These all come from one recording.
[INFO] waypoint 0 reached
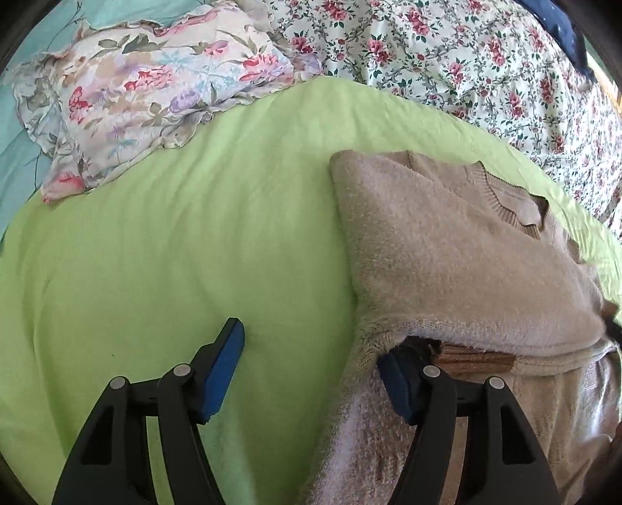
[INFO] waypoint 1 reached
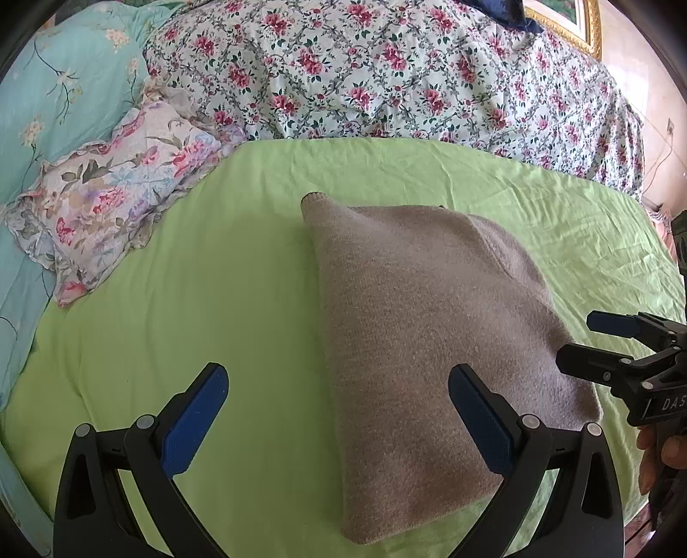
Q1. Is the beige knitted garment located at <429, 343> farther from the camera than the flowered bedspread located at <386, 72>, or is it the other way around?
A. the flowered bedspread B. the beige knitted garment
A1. A

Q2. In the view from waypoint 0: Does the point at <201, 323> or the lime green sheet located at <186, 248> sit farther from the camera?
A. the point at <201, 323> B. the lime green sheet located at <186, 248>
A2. B

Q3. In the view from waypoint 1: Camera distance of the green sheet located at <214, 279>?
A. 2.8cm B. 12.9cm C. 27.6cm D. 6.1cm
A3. C

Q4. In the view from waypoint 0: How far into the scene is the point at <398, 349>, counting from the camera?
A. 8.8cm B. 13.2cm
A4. A

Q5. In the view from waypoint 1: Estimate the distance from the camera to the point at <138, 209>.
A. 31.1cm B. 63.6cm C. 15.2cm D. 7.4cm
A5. A

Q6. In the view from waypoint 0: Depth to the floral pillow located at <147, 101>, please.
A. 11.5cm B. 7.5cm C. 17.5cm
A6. C

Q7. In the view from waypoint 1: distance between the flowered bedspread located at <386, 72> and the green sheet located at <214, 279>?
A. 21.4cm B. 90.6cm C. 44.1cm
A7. C

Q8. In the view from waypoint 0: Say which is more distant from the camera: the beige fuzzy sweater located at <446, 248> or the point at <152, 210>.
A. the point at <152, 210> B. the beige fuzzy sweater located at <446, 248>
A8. A

